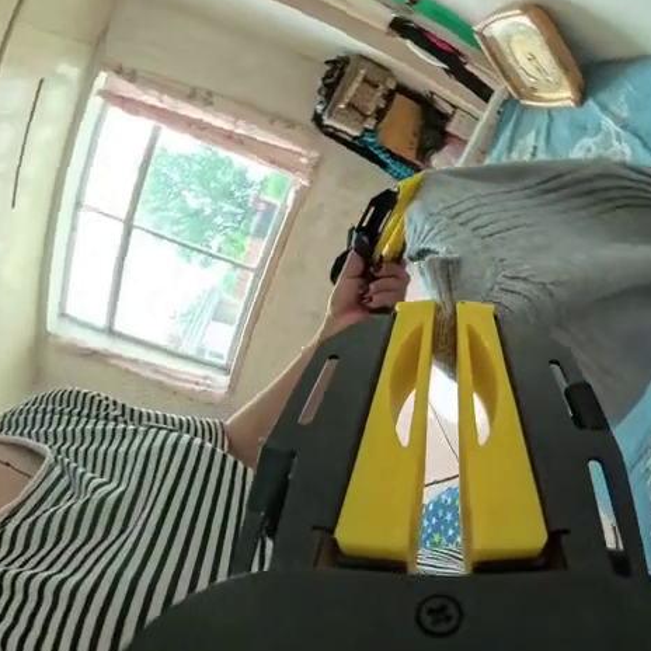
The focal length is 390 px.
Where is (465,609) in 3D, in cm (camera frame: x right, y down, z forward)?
(1.7, 4.0, 4.4)

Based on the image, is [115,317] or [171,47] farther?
[115,317]

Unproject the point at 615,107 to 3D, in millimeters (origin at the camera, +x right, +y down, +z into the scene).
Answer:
(882, -719, 898)

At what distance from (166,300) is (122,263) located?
727 millimetres

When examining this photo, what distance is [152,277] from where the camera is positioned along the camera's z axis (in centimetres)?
481.8

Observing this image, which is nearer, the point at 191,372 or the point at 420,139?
the point at 420,139

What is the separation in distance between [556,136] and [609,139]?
0.992 ft

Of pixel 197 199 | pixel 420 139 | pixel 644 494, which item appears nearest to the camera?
pixel 644 494

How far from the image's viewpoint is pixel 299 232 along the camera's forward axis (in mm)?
4335

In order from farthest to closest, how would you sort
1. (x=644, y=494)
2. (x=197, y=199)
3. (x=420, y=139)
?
1. (x=197, y=199)
2. (x=420, y=139)
3. (x=644, y=494)

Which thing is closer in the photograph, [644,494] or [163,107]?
[644,494]

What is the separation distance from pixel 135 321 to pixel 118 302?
1.104ft

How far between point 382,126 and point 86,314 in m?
4.486

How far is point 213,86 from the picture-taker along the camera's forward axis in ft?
11.864

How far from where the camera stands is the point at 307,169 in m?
3.991

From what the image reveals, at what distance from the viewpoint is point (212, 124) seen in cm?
383.0

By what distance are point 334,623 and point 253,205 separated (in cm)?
462.2

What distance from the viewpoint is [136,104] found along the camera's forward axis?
367.9cm

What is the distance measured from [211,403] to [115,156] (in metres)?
3.218

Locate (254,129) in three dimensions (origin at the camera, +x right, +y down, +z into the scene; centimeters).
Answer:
(-81.4, -196.2, 379.8)

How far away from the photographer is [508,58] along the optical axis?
1268mm

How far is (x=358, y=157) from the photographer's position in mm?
3973

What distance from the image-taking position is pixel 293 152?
3944 mm
